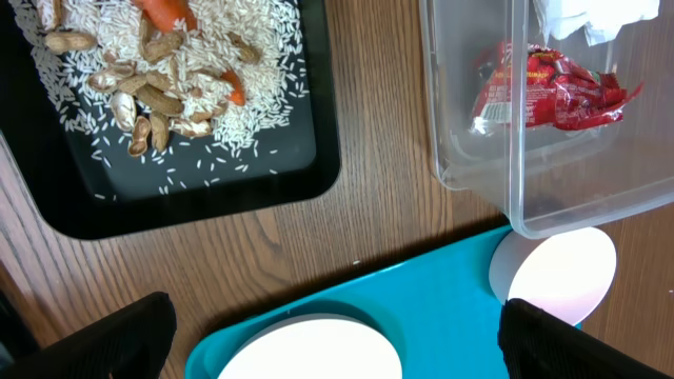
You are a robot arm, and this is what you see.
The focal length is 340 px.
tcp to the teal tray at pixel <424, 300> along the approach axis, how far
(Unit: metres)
0.191 m.
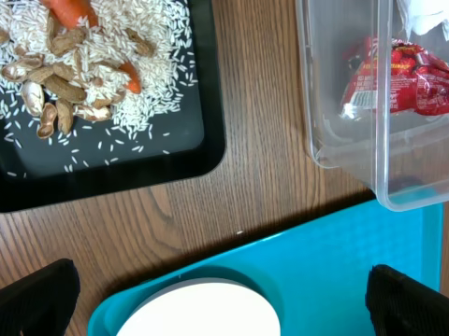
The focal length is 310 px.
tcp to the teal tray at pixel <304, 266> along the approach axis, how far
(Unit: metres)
0.193 m.
